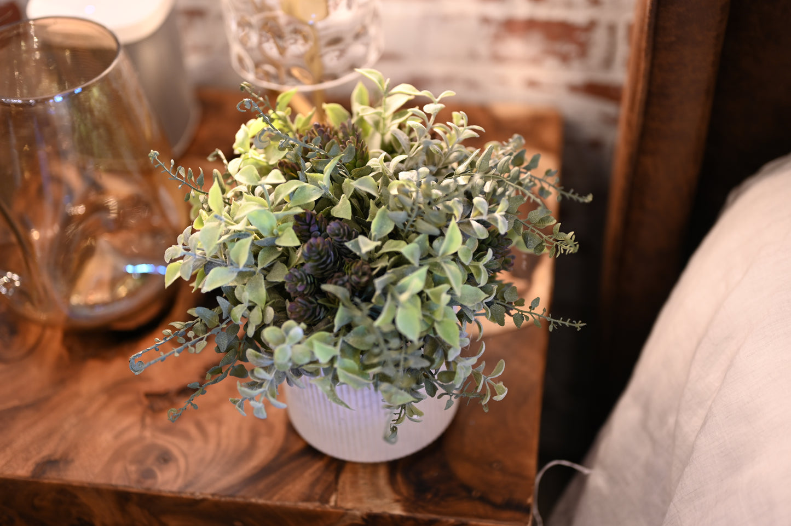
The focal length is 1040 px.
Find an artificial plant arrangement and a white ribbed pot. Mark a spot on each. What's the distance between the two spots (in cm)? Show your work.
Artificial plant arrangement: at (357, 253), depth ≈ 59.5 cm
White ribbed pot: at (361, 424), depth ≈ 67.6 cm
Gap across the image ≈ 11.0 cm
Depth gap = 67.6 − 59.5 = 8.1 cm
Distance = √(gap across the image² + depth gap²) = √(11.0² + 8.1²) = 13.7 cm
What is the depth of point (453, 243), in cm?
58.0
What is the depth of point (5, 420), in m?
0.752
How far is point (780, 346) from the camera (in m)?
0.650
